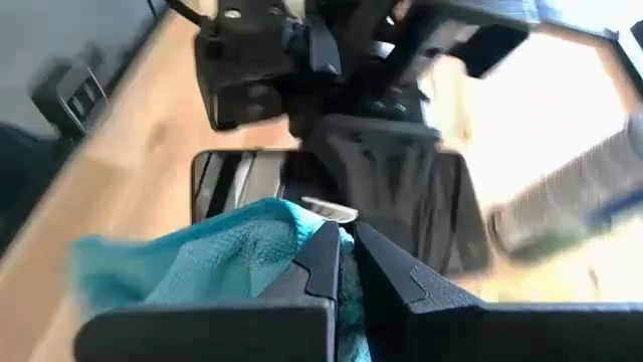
1. The spot at pixel (121, 196) from the spot at pixel (57, 287), distance (inches)? Roughly is fine.
3
2. camera to the spot at pixel (57, 287) distance pls
I need it in inches. Roughly is fine.
9
3. checking depth order, the spot at pixel (106, 154) or the spot at pixel (237, 270) nearer the camera?
spot at pixel (237, 270)
4. Can you tell if the spot at pixel (221, 255) is more than 6 inches away from the camera?
no
5. Distance of the spot at pixel (252, 50) from the lens (inches)? Roughly is fine.
6
